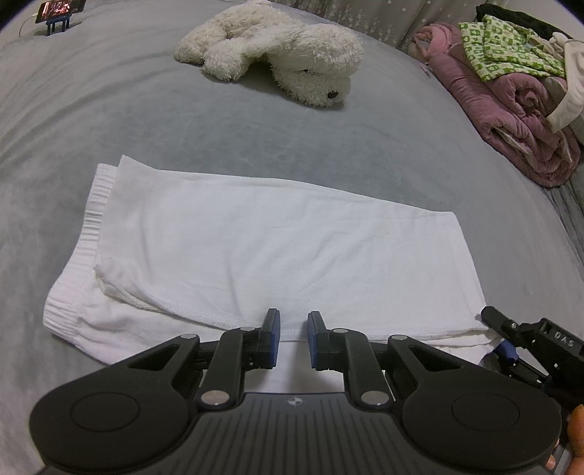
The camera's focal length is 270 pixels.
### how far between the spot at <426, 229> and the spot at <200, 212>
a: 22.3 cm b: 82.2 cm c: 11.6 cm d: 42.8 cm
a

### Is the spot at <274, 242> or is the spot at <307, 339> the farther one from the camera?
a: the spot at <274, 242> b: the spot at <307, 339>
a

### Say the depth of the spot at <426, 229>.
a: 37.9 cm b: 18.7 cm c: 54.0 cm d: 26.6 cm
d

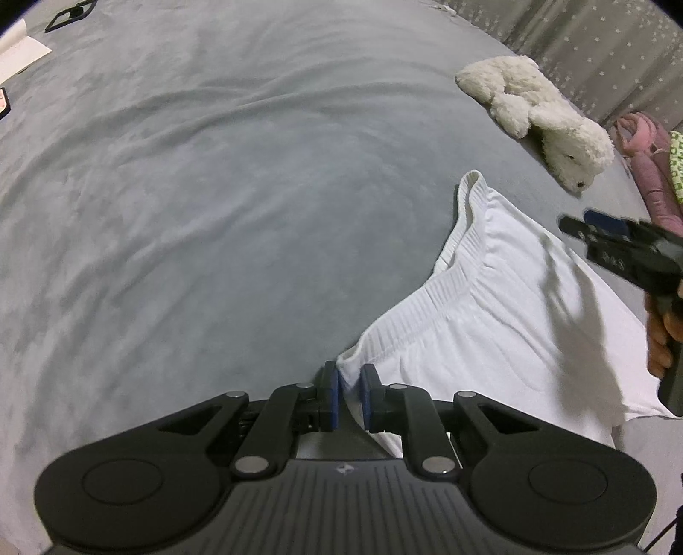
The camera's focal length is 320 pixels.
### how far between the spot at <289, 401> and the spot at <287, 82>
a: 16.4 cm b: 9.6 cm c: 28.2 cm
c

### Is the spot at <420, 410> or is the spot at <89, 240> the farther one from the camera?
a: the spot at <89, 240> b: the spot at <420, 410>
a

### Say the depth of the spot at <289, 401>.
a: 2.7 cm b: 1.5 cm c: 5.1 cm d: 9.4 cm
d

